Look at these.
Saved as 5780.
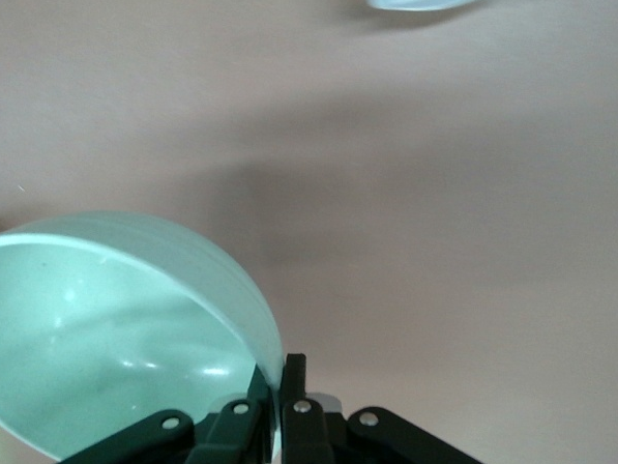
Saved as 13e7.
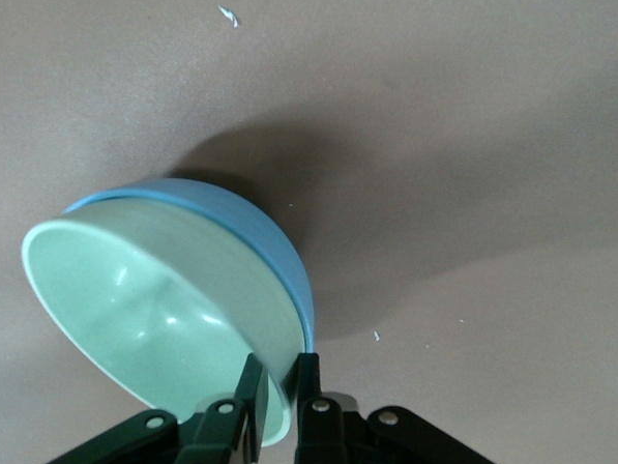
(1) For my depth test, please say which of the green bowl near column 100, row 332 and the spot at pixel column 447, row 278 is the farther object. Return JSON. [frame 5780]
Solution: {"answer": "spot at pixel column 447, row 278"}
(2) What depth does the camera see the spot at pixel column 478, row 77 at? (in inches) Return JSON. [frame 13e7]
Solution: {"answer_in": 6.2}
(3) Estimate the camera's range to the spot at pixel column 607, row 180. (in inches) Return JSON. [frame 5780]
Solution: {"answer_in": 11.3}
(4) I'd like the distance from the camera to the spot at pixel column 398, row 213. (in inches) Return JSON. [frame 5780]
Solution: {"answer_in": 13.1}
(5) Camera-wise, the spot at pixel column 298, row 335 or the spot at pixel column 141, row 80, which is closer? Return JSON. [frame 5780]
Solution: {"answer": "spot at pixel column 141, row 80"}
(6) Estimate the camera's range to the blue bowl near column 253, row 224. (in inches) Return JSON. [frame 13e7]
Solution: {"answer_in": 6.3}
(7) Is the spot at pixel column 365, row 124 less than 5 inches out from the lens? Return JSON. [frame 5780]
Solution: {"answer": false}
